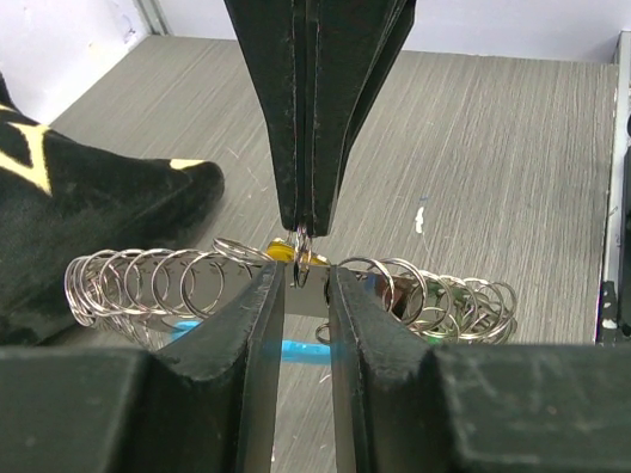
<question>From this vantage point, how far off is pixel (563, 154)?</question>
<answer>Somewhere near 45.6 cm.</answer>
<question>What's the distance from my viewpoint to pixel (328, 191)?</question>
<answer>Roughly 13.0 cm from the viewpoint.</answer>
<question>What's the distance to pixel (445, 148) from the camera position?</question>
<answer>Its depth is about 49.0 cm.</answer>
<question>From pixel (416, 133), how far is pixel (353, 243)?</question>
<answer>I'd say 16.2 cm.</answer>
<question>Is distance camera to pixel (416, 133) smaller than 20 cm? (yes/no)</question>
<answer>No.</answer>
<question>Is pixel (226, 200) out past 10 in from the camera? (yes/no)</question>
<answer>Yes.</answer>
